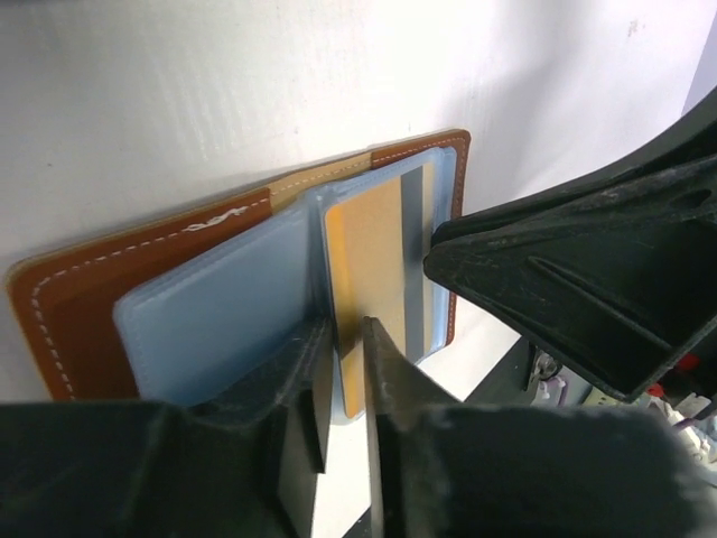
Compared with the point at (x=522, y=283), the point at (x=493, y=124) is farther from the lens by 4.4 centimeters.
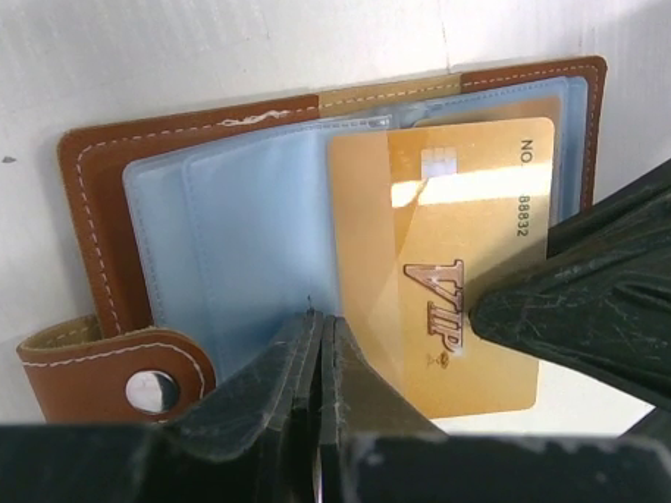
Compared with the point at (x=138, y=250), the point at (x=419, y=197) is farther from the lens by 2.3 centimeters.
